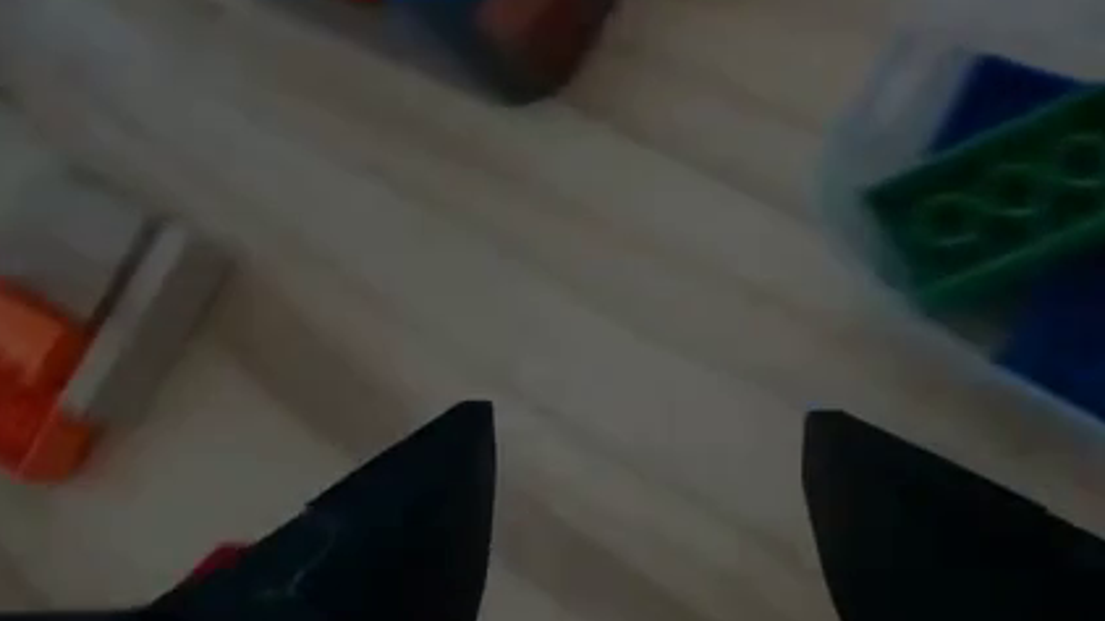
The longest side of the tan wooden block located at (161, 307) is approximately 76mm.
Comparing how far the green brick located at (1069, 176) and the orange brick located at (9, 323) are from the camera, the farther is the orange brick.
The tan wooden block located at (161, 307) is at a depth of 312mm.
